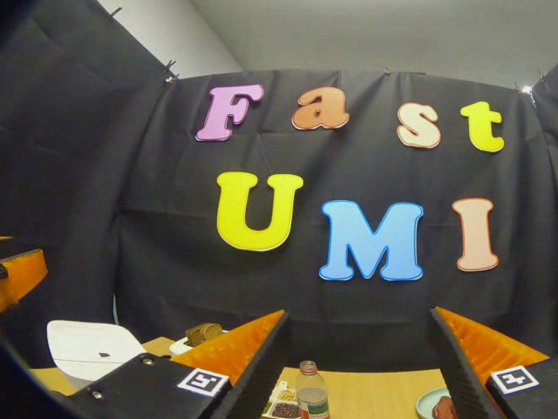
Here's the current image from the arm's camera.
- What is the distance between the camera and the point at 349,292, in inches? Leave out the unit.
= 33.7
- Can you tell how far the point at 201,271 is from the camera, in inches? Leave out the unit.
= 38.7
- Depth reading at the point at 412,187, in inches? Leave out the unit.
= 35.6
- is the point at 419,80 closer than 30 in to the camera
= no
